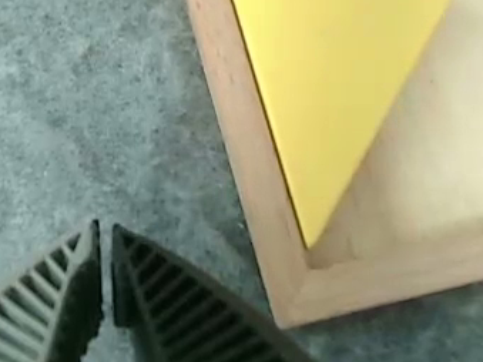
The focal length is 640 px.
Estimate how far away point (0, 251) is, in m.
0.141
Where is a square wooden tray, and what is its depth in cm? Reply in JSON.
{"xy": [235, 93], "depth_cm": 13.9}
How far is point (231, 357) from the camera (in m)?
0.090
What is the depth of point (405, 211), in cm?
13.4
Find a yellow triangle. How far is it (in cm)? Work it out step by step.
Location: (321, 22)
Edges: (250, 60), (448, 1)
Apparent size = √((448 - 250)² + (60 - 1)²) = 207 px
Physical size ≈ 4.3 cm
Depth = focal length · physical size / apparent size = 640 · 4.3 / 207 = 13.3 cm
